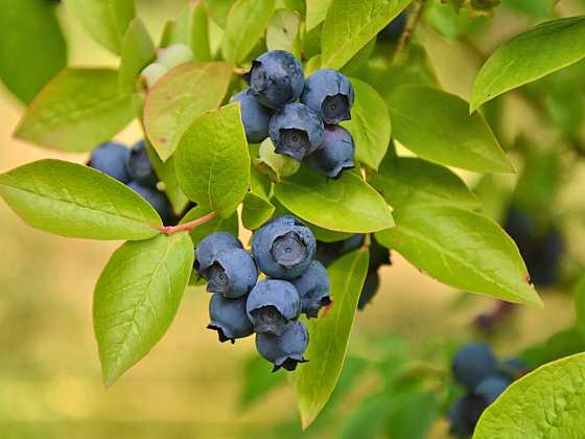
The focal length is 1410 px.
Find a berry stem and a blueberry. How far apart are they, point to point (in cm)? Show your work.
Berry stem: at (186, 225), depth: about 33.6 cm
Blueberry: at (283, 247), depth: about 31.7 cm
Gap across the image: about 2.4 cm
Depth gap = 33.6 - 31.7 = 1.9 cm
Distance = sqrt(gap across the image^2 + depth gap^2) = sqrt(2.4^2 + 1.9^2) = 3.1 cm
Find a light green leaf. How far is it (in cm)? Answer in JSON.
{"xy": [330, 338], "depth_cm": 34.7}
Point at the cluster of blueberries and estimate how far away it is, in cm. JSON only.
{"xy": [268, 293], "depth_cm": 31.4}
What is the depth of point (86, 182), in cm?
33.1
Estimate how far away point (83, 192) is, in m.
0.331
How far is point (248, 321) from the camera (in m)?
0.323
